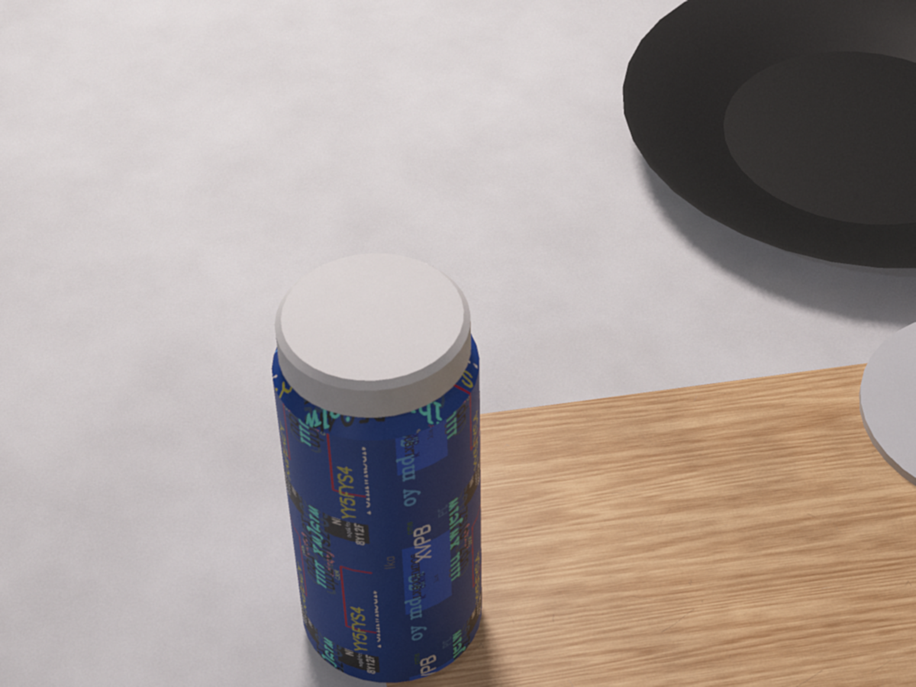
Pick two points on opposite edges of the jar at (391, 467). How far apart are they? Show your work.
Physical size ≈ 6.0 cm
Edge pixels: (284, 469), (480, 467)
Size in pixels = √((480 - 284)² + (469 - 467)²) = 196 px
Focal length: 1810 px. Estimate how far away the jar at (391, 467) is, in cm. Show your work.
Distance = focal length × physical size / size in pixels = 1810 × 6.0 / 196 = 55.4 cm
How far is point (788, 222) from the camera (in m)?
0.752
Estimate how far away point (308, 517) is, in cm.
55.2
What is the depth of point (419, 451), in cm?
52.1
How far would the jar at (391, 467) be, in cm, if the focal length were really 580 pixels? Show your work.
Distance = focal length × physical size / size in pixels = 580 × 6.0 / 196 = 17.8 cm
